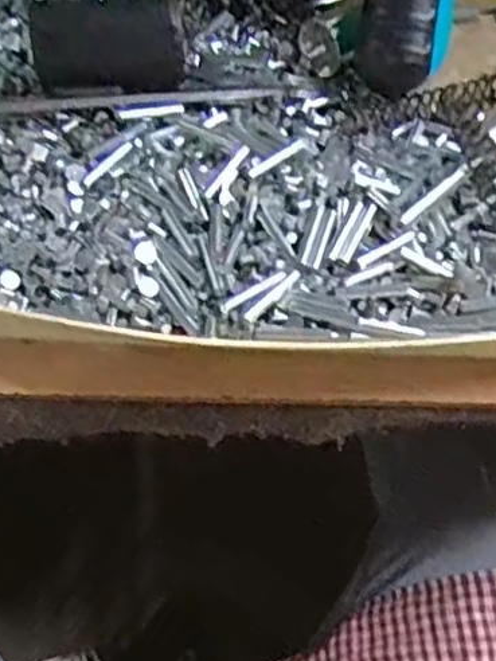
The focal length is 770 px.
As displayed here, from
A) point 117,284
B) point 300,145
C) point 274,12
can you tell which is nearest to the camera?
point 117,284

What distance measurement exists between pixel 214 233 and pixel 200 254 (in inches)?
0.42

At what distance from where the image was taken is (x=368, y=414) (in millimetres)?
321

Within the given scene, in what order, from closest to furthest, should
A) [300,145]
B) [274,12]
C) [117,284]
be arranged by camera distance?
[117,284], [300,145], [274,12]

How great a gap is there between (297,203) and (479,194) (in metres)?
0.074

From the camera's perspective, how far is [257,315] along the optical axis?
11.23 inches

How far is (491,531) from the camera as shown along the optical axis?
0.431 metres

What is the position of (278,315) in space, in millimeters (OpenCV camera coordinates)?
(12, -5, 291)

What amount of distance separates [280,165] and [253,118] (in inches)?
1.48

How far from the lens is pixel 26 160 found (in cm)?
33.7

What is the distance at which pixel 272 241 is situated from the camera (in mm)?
307

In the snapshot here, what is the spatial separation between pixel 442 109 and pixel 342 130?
49mm

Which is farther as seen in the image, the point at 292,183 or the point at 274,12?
the point at 274,12

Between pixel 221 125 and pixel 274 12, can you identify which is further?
pixel 274 12

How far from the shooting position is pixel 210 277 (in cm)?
29.8

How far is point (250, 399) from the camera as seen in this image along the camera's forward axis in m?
0.317

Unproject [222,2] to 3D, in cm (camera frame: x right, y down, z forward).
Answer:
(-1.1, -15.1, 39.8)

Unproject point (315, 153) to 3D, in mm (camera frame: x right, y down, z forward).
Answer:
(28, -71, 335)

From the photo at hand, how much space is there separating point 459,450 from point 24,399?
0.274m

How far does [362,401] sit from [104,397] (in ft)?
0.349

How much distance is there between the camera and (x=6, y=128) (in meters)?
0.343

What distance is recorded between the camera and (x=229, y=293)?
29.5 cm
